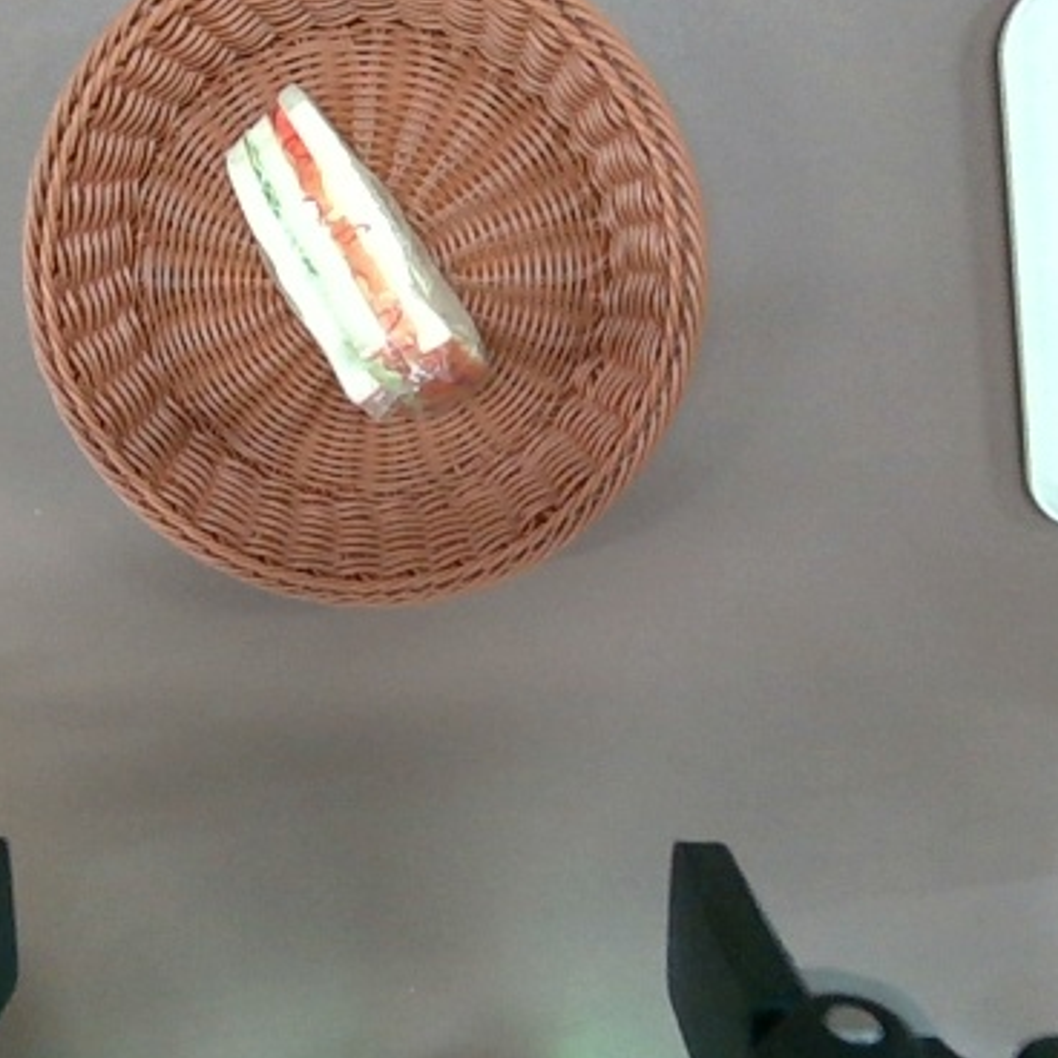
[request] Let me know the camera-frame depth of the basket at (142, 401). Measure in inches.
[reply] Roughly 20.6 inches.
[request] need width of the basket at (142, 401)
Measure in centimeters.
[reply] Roughly 28.9 centimeters.
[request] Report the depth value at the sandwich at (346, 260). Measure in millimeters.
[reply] Maybe 429 millimeters.
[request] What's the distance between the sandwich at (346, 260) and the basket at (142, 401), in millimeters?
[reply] The distance is about 146 millimeters.
